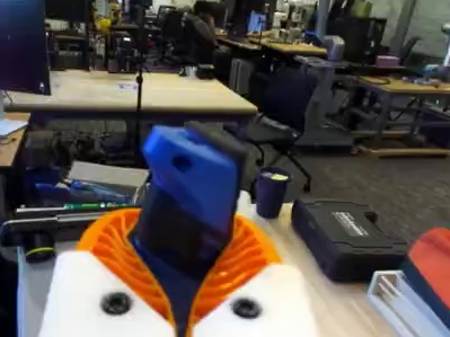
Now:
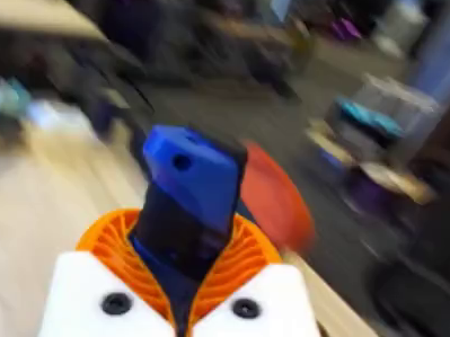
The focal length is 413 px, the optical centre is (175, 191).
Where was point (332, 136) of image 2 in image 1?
out of view
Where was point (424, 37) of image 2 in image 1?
out of view
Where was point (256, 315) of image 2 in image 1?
on the gripper
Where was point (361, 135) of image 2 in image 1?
out of view
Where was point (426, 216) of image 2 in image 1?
out of view
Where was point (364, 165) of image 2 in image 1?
out of view
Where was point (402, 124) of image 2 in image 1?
out of view
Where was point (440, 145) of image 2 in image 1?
out of view
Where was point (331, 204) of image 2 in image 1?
out of view
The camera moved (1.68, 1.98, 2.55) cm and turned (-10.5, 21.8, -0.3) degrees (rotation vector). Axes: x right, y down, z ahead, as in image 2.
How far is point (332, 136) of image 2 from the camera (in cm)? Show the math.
In image 1: out of view, so can't triangulate
Depth by eye ≈ 332.2 cm
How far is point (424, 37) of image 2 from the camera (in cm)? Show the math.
In image 1: out of view, so can't triangulate
Depth by eye ≈ 407.2 cm
